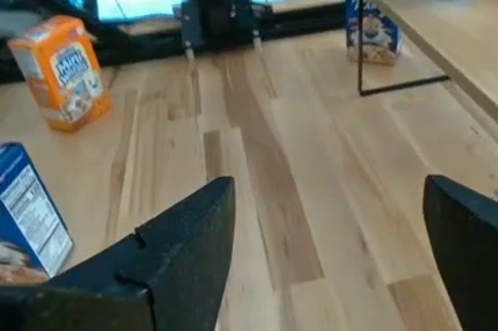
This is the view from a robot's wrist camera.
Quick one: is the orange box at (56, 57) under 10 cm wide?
yes
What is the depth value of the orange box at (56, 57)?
It's roughly 50.7 cm from the lens.
